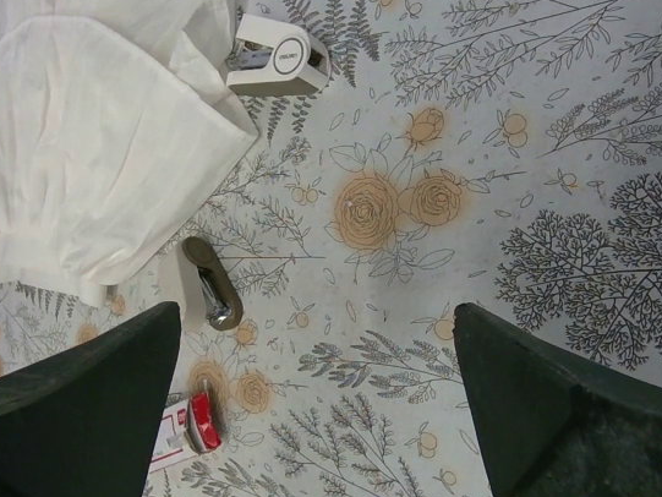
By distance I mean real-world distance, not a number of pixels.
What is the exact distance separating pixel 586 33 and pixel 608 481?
20.8 centimetres

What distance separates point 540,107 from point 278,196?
0.156 m

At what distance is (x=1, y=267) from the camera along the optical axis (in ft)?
1.488

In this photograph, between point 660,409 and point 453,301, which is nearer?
point 660,409

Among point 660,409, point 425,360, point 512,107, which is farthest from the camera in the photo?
point 425,360

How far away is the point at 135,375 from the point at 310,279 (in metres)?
0.183

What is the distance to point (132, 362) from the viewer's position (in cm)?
11.0

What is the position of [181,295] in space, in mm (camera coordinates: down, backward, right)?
(29, -287, -90)

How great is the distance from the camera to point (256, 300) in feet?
1.023

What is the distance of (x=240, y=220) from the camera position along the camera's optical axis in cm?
32.0

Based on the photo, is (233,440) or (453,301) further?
(233,440)

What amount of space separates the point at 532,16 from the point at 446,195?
9.2cm

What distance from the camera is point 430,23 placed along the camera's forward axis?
0.830 ft

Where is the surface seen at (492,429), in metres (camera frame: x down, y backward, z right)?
(0.044, -0.117, 0.039)

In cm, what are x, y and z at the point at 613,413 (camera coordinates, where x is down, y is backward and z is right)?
(2.4, -7.0, 4.1)

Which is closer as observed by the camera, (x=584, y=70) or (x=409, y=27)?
(x=584, y=70)

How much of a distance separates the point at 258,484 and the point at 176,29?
1.006 ft

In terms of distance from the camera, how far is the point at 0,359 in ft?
1.623

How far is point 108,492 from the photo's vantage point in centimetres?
9.8

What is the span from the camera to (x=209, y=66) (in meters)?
0.298

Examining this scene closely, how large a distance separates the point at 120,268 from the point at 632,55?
0.335m

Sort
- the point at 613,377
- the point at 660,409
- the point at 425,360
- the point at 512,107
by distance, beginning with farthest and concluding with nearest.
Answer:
the point at 425,360 > the point at 512,107 > the point at 613,377 > the point at 660,409

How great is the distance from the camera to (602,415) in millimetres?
72
